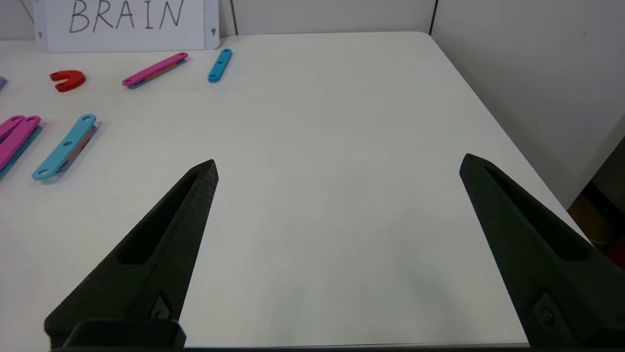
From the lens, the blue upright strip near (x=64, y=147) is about 36.0 cm away.
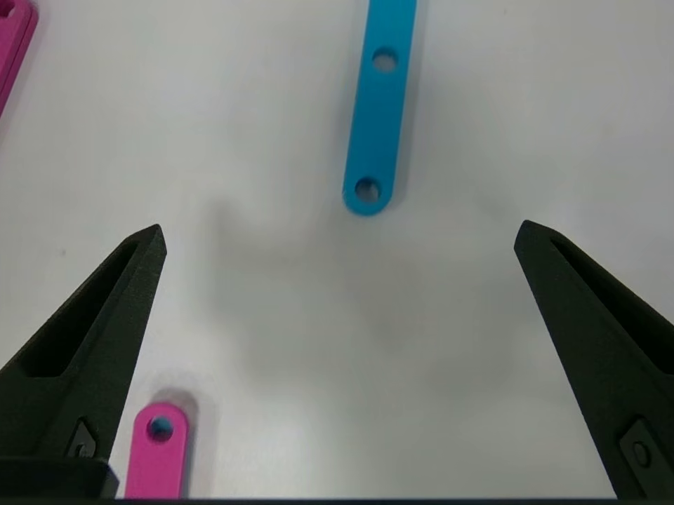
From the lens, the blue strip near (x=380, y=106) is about 17.2 cm away.
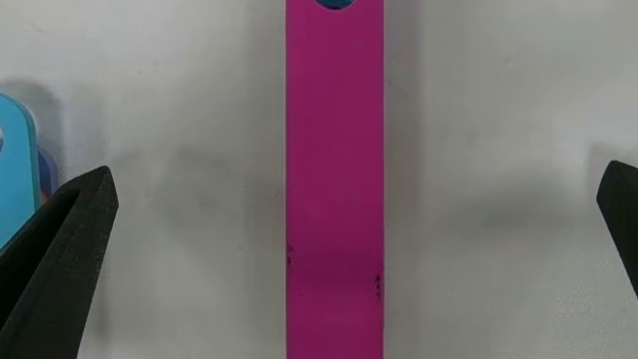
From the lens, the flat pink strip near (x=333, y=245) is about 12.4 cm away.
